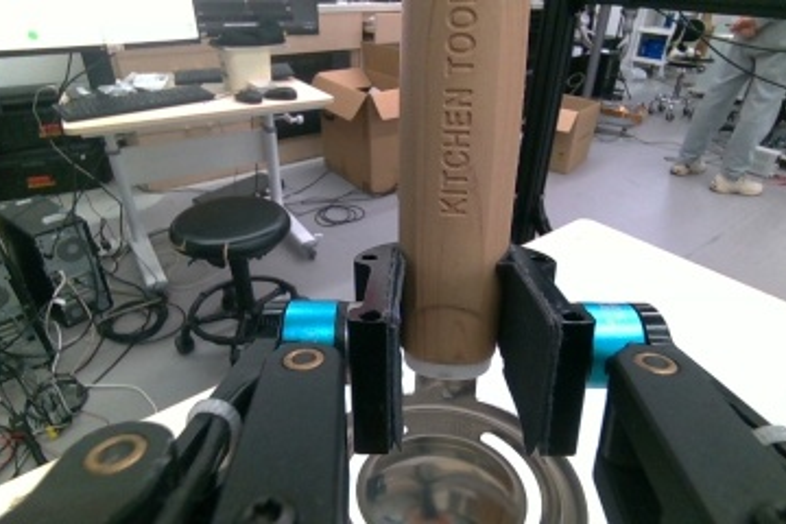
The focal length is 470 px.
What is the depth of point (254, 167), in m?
2.39
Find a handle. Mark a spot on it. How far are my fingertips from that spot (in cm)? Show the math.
Where the fingertips would meet: at (447, 288), depth ≈ 11.2 cm
Handle: at (455, 197), depth ≈ 9.3 cm
Ahead = object depth - fingertip depth = 9.3 - 11.2 = -1.9 cm
Right of the fingertips ≈ 0.0 cm
Down from the fingertips ≈ -1.9 cm
Distance = sqrt(ahead^2 + right^2 + down^2) = sqrt((-1.9)^2 + 0.0^2 + (-1.9)^2) = 2.7 cm
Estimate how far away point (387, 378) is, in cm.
7.8
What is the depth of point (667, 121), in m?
3.80
